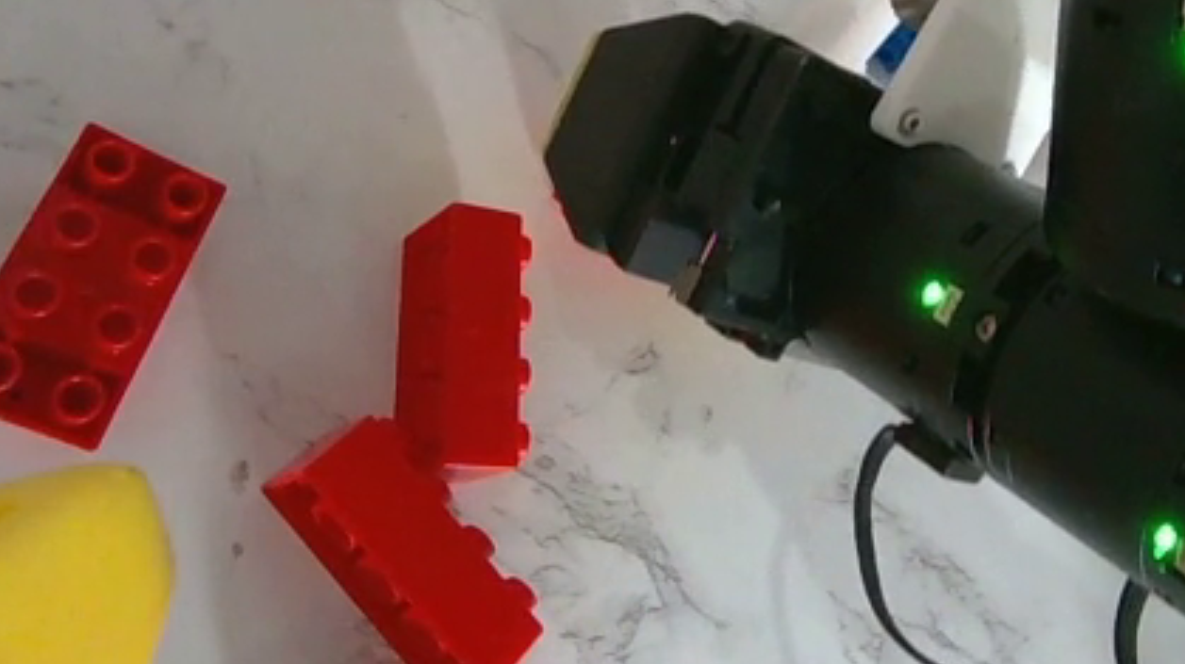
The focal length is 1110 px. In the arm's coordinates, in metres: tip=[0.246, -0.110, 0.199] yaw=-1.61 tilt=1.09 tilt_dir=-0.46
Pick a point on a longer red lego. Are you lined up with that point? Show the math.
Longer red lego: pixel (55, 337)
Spot straight below the gripper: (163, 610)
Gap right in the picture ≈ -0.035 m
Gap up in the picture ≈ 0.049 m
Picture right, in the arm's axes = (cos(yaw), sin(yaw)) = (cos(-1.61), sin(-1.61)) = (-0.039, -0.999)
Picture up, in the arm's axes = (-sin(yaw), cos(yaw)) = (0.999, -0.039)
Move = gap right × picture right + gap up × picture up = -0.035 × (-0.039, -0.999) + 0.049 × (0.999, -0.039) = (0.050, 0.033) m
Target = tip + move = (0.246, -0.110) + (0.050, 0.033) = (0.296, -0.077) m
Length of the move = √(0.050² + 0.033²) = 0.060 m
Lined up (within 0.02 m)? 0.060 ≥ 0.02, so no
